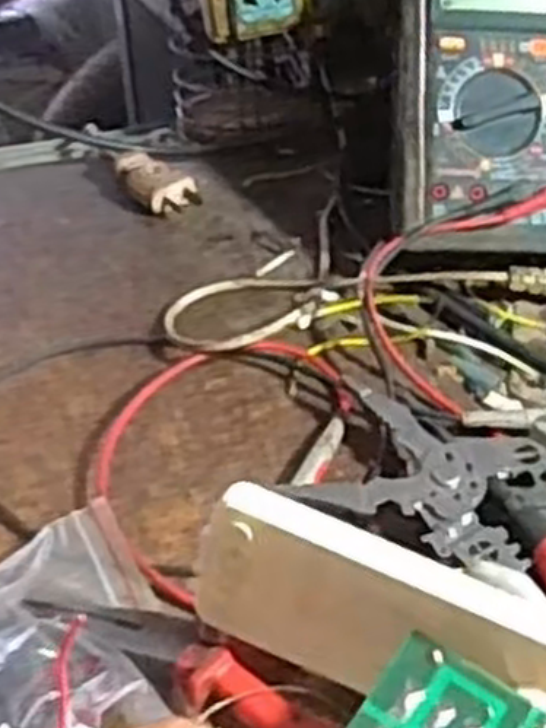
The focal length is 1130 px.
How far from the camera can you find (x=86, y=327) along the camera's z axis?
0.555 metres

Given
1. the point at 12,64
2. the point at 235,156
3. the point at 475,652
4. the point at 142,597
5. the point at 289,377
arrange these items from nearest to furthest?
the point at 475,652 → the point at 142,597 → the point at 289,377 → the point at 235,156 → the point at 12,64

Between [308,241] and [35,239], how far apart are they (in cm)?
14.6

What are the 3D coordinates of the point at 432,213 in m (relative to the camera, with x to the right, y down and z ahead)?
(0.081, -0.076, 0.564)

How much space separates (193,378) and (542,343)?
16.3cm

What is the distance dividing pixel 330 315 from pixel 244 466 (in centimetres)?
10.7

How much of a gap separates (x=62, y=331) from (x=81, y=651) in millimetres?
204

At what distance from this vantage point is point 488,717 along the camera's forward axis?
336 mm

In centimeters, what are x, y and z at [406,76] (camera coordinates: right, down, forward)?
(6.6, -14.2, 54.8)

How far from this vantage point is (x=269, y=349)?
52.8cm

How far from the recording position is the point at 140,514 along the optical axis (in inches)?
18.10

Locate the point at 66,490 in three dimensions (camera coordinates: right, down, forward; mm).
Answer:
(-83, 51, 471)

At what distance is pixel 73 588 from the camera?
0.426m

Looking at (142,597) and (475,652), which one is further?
(142,597)

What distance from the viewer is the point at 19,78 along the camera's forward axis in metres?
2.004

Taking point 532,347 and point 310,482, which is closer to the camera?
point 310,482

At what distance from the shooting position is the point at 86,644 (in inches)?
15.25

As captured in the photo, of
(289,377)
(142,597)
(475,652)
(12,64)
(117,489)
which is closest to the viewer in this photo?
(475,652)

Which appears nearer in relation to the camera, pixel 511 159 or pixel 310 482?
pixel 310 482

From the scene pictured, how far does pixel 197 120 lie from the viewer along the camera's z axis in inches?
26.99

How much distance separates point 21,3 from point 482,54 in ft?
5.163

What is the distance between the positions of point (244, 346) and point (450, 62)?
182mm

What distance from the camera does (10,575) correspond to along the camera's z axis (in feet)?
1.412
